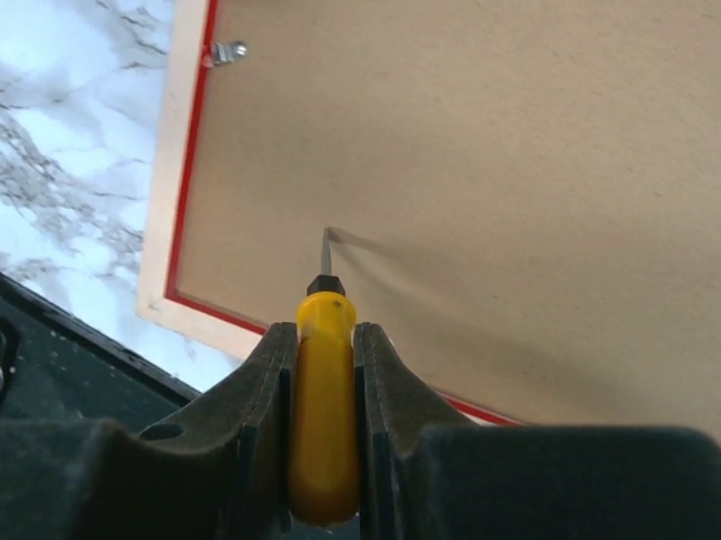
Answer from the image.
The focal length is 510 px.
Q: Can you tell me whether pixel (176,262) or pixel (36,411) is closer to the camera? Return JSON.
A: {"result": "pixel (176,262)"}
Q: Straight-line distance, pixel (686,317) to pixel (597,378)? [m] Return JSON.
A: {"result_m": 0.039}
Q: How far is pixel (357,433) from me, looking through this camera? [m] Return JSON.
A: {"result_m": 0.112}
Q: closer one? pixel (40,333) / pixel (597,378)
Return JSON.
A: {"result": "pixel (597,378)"}
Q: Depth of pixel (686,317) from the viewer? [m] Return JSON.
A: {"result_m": 0.186}
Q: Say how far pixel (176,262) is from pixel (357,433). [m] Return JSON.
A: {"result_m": 0.171}
